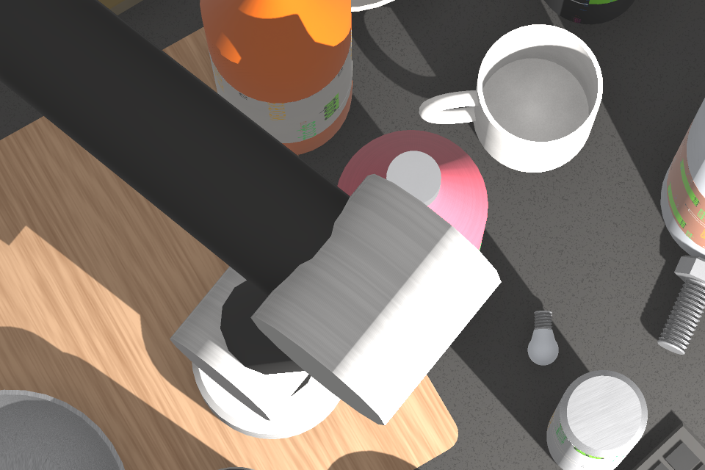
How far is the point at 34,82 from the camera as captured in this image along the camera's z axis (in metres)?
1.381

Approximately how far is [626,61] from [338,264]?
0.683m

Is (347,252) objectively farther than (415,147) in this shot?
No

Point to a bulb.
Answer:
(543, 340)

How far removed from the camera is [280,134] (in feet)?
6.106

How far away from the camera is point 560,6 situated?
1.919 m

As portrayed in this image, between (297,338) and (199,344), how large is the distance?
43.3cm

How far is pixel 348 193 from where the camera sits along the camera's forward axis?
167.2 cm

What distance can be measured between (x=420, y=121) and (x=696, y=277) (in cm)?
20.9

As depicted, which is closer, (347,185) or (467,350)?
(347,185)

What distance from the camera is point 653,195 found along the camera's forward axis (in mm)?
1923

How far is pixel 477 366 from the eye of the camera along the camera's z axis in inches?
74.92

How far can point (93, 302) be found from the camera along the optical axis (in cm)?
191.1

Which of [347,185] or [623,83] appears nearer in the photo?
[347,185]

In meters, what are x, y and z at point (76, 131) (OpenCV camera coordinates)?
(-0.129, -0.049, 1.374)

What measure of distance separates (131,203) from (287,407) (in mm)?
177

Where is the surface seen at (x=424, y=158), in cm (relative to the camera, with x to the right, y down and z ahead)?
(4.0, -4.2, 161.0)

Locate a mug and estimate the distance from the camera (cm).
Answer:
[529, 98], 193.1 cm

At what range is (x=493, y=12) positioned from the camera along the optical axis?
1945 millimetres
